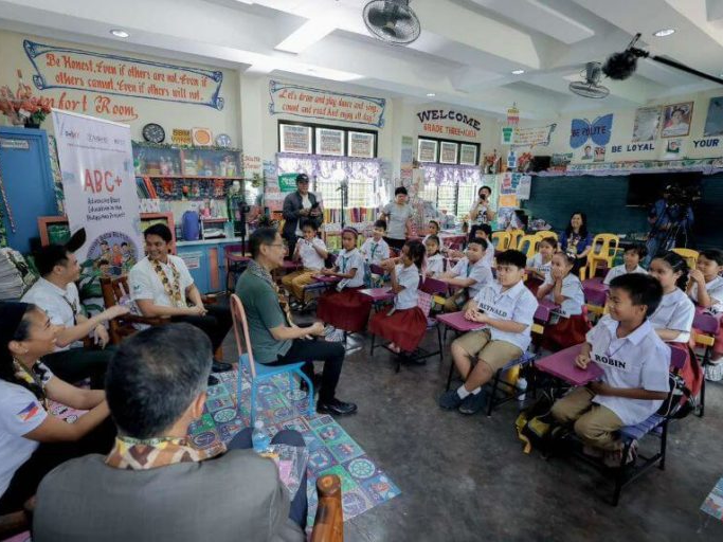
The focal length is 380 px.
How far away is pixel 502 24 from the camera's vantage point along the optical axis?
5.12 meters

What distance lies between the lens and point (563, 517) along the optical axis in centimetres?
206

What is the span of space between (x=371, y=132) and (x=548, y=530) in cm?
720

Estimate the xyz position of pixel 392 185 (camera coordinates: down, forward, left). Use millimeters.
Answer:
(-1848, 8188, -653)

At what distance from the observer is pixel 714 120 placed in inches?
279

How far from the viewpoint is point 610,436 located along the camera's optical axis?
7.25 ft

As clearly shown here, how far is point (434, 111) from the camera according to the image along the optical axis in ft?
28.7

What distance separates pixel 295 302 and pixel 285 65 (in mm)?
3432

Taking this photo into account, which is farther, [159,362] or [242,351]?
[242,351]

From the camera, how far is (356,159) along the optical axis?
7648 millimetres

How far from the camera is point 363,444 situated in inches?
101

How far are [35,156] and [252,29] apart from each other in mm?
2902

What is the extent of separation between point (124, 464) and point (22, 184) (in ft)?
14.3

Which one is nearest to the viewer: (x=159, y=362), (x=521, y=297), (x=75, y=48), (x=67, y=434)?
(x=159, y=362)

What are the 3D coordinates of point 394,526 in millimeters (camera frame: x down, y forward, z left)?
(1331, 1968, -168)

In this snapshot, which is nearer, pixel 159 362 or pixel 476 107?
pixel 159 362

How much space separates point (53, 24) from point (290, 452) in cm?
496

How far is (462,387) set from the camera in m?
3.00

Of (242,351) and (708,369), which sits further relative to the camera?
(708,369)

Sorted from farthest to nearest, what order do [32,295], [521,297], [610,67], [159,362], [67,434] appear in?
[610,67]
[521,297]
[32,295]
[67,434]
[159,362]

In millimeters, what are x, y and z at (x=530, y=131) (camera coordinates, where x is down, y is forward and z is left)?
(-3474, 9533, -4211)

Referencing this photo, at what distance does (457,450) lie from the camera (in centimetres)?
257

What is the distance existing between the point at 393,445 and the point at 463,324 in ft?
3.32
